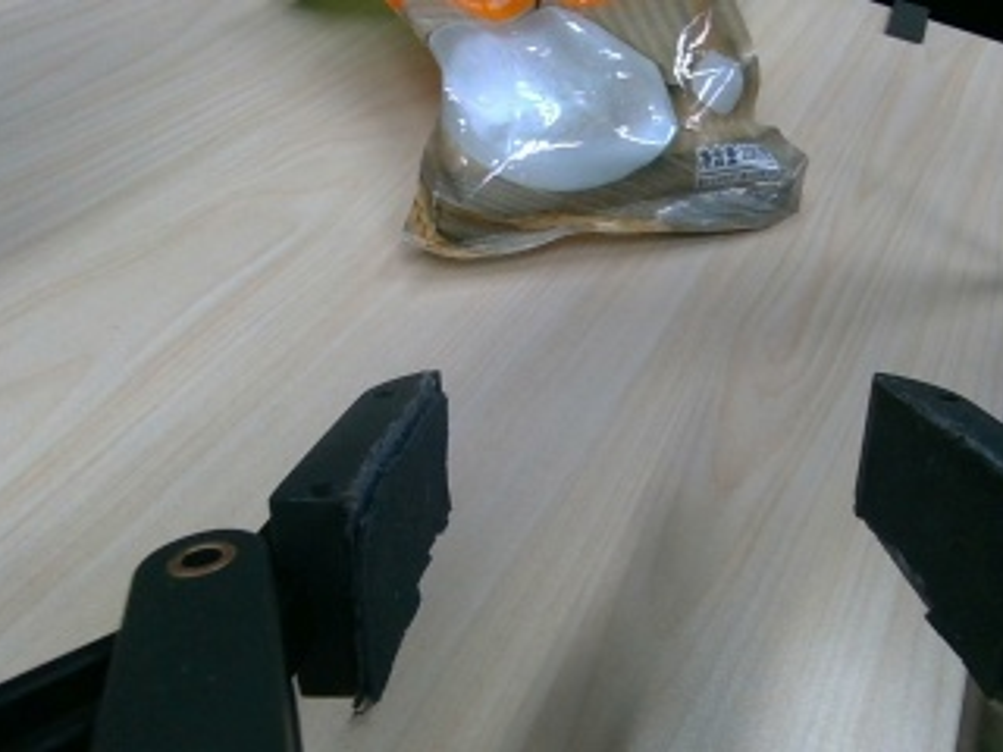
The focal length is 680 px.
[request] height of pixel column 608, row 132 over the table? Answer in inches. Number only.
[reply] 1.2
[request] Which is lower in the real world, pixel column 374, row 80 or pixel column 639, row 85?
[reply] pixel column 374, row 80
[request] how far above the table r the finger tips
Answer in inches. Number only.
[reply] 2.6
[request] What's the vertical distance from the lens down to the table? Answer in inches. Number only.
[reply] 6.2
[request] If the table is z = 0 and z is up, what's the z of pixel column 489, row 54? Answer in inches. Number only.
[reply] 1.7
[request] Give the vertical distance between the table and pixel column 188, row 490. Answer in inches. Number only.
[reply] 0.0
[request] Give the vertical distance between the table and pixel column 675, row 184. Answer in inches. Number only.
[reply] 0.7
